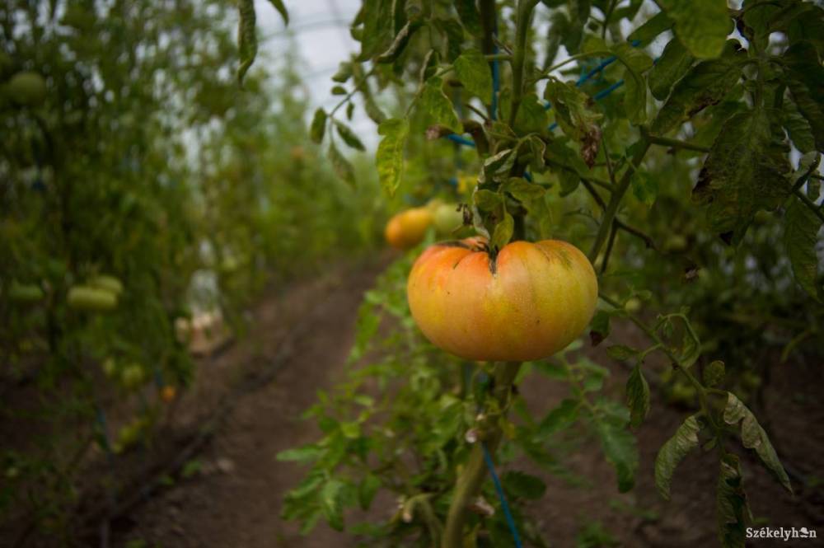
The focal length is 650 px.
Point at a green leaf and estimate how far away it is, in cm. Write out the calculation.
Position in the image: (743, 173)
Opposite edges: (722, 236), (765, 112)
Apparent size = √((765 − 722)² + (236 − 112)²) = 131 px
Real size ≈ 6.9 cm
Depth = focal length × real size ÷ apparent size = 650 × 6.9 ÷ 131 = 34.2 cm
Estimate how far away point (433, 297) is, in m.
0.406
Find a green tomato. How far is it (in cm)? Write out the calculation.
Position in the image: (91, 298)
Opposite edges: (67, 296), (116, 302)
Apparent size = √((116 − 67)² + (302 − 296)²) = 49 px
Real size ≈ 6.9 cm
Depth = focal length × real size ÷ apparent size = 650 × 6.9 ÷ 49 = 91.5 cm
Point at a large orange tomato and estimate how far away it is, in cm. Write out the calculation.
Position in the image: (502, 298)
Opposite edges: (408, 297), (597, 297)
Apparent size = 597 − 408 = 189 px
Real size ≈ 11.3 cm
Depth = focal length × real size ÷ apparent size = 650 × 11.3 ÷ 189 = 38.9 cm
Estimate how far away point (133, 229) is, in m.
1.019
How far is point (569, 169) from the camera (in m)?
0.430
